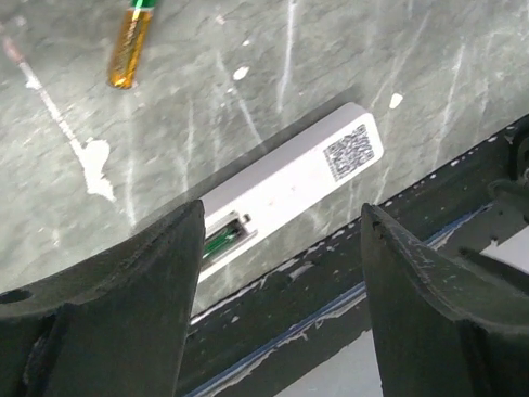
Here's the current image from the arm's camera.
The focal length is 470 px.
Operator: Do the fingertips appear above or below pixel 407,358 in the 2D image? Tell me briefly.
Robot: In the 2D image, the fingertips are above pixel 407,358.
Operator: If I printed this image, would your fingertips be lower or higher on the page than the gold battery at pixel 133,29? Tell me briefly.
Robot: The fingertips are lower in the image.
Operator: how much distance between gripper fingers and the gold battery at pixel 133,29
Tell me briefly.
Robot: Approximately 0.105 m.
